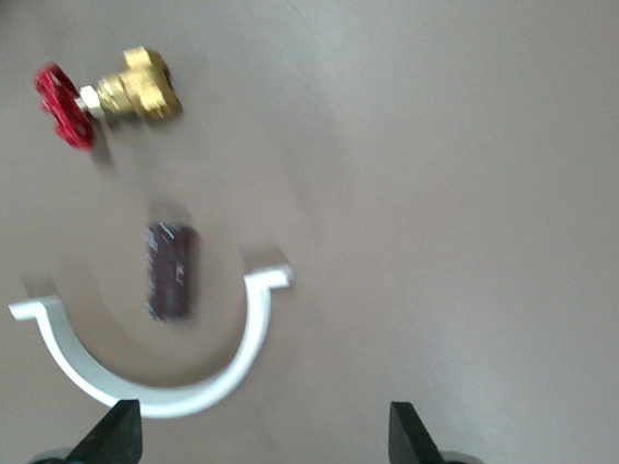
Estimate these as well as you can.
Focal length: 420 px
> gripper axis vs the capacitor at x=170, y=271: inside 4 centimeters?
no
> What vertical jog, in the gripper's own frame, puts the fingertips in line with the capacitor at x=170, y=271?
up by 0.049 meters
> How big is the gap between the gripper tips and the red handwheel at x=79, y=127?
approx. 0.213 meters
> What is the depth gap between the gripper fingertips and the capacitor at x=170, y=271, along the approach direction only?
approx. 0.116 meters
